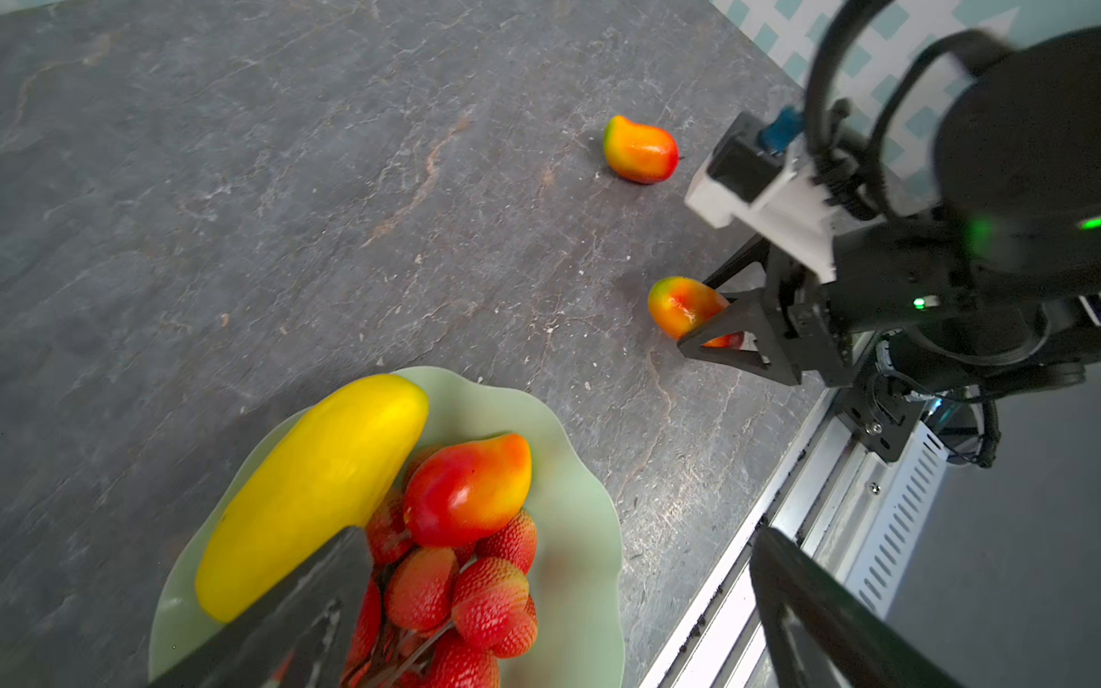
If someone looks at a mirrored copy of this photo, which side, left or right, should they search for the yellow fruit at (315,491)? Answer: right
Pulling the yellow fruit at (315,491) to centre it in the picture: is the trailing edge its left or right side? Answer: left
